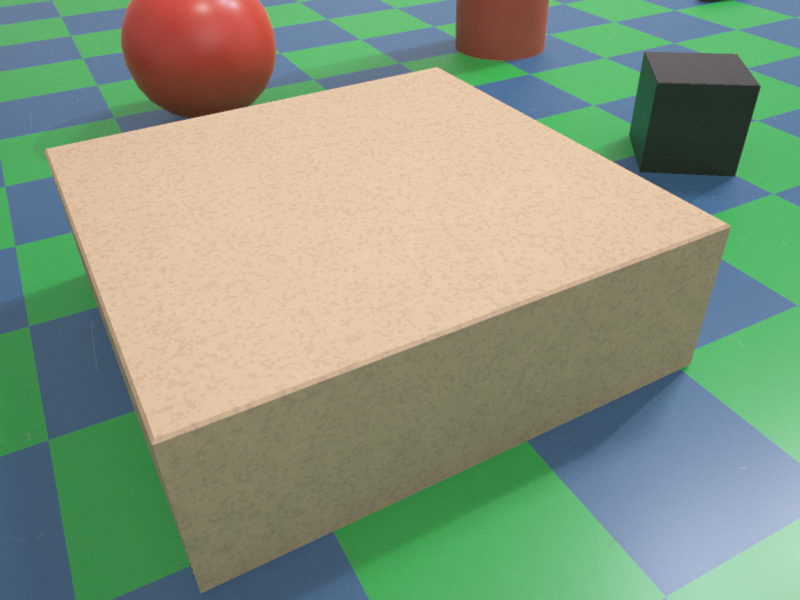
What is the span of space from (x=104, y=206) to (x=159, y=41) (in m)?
0.167

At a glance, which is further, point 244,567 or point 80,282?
point 80,282

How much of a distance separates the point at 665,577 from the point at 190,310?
0.126 m

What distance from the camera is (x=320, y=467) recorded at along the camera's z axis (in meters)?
0.161

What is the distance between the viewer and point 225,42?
346 millimetres

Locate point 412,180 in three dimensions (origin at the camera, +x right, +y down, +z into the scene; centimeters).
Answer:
(0.4, -3.6, 21.7)

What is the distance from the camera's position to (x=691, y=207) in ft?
0.658

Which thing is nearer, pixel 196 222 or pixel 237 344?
pixel 237 344

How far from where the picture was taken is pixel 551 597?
0.162 metres

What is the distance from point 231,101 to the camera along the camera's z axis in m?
0.367

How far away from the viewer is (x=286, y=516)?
164 millimetres

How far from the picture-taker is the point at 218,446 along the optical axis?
143mm

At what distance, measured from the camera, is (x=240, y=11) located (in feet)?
1.151

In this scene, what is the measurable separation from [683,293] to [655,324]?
0.037 ft

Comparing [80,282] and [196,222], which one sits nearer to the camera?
[196,222]

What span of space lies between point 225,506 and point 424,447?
1.97 inches

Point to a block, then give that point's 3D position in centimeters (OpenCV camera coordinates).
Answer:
(692, 113), at (12.7, -8.1, 31.0)

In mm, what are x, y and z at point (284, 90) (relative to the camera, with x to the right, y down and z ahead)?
(-68, -124, 424)
